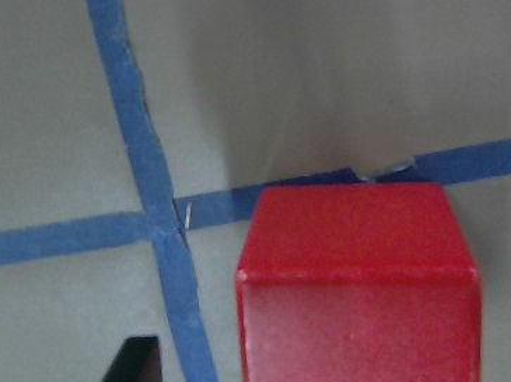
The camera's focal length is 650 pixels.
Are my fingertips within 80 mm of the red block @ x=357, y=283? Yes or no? Yes
